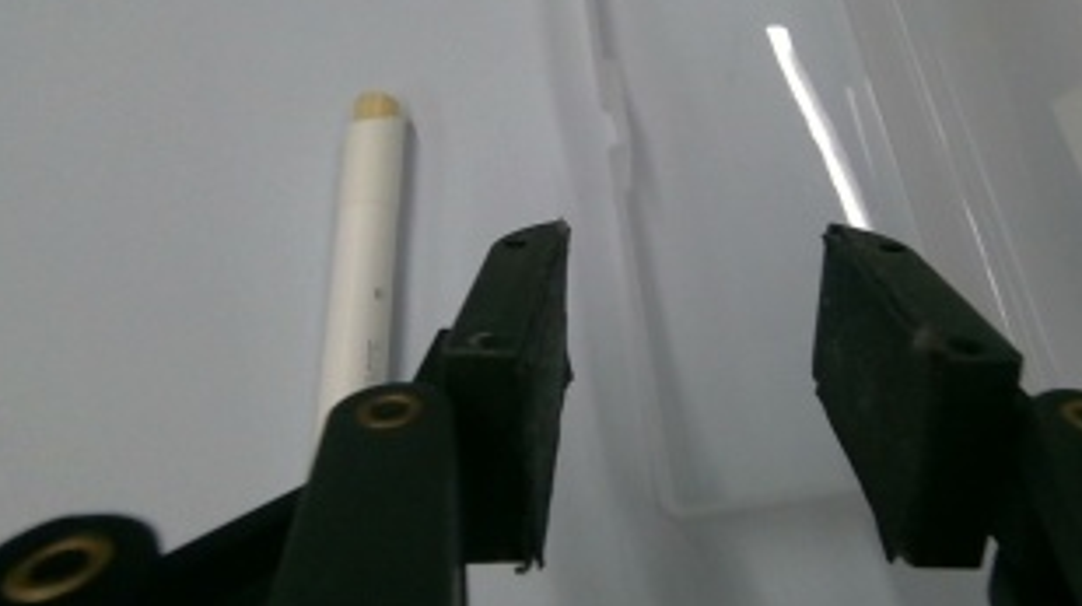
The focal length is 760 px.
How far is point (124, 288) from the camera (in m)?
0.17
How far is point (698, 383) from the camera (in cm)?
16.0
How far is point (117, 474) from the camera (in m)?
0.15
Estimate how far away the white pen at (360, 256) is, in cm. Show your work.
Actual span: about 1.2 cm
Opposite edges: (334, 254), (394, 259)
Span in pixels = sqrt((394 - 334)^2 + (259 - 254)^2) = 60 px
Depth = focal length * actual span / span in pixels = 760 * 1.2 / 60 = 15.2 cm
